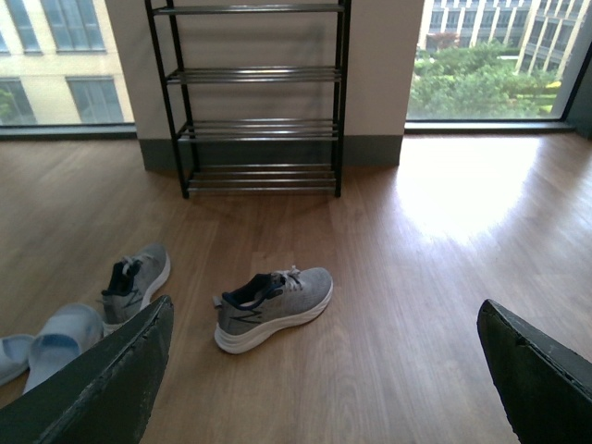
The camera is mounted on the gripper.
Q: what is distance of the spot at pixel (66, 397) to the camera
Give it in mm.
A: 64 mm
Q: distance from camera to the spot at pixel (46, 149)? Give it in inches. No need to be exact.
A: 61 in
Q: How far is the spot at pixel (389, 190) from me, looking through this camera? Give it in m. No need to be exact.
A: 1.22 m
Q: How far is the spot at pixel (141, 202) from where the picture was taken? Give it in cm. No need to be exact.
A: 116 cm
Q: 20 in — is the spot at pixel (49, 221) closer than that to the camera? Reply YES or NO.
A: NO
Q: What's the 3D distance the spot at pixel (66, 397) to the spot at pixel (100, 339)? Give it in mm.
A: 692 mm
